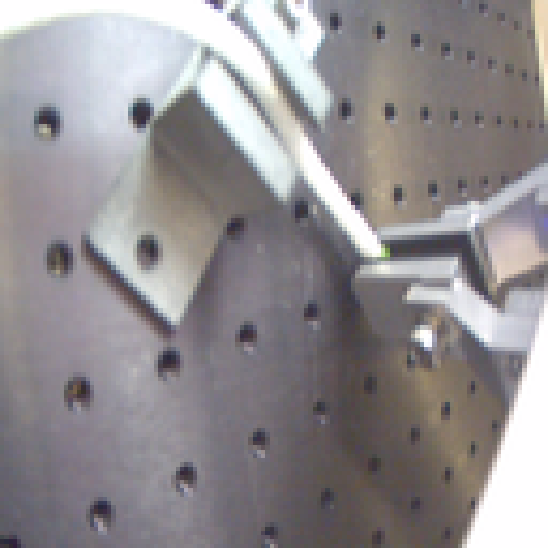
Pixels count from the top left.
Prompt: Distance, the spot at pixel (396, 139) to the spot at pixel (241, 400)? Report lengths in m.
Response: Approx. 0.098 meters.

Prompt: Could you estimate how far the spot at pixel (160, 276) is from the camera? Report lengths in m.
Response: Approx. 0.111 meters.

Prompt: Using depth, how far is the spot at pixel (160, 276) from the spot at pixel (164, 194)? Report lengths in m.
Response: Approx. 0.016 meters.

Prompt: From the camera, how far is the spot at pixel (396, 139)? Report lengths in m.
Response: Approx. 0.170 meters.

Prompt: So is the spot at pixel (164, 194) further from the camera than 0.04 meters, would you say? Write 1 for yes and 0 for no.
Response: 1

Prompt: Give me the depth of the spot at pixel (336, 233). Report lengths in m.
Response: Approx. 0.151 meters.

